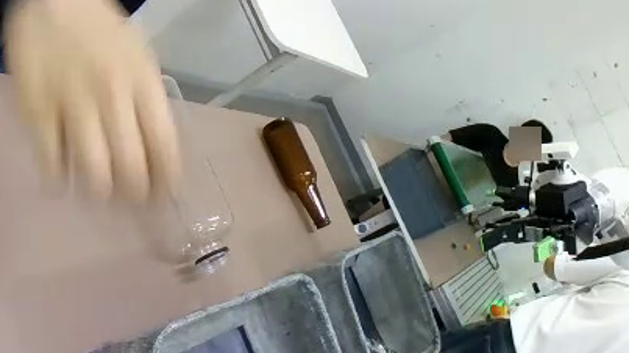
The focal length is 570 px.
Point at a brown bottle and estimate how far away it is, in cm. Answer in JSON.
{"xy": [283, 139], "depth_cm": 87.5}
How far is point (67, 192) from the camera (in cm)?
49.5
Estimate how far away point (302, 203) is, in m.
0.927
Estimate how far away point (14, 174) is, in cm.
44.1
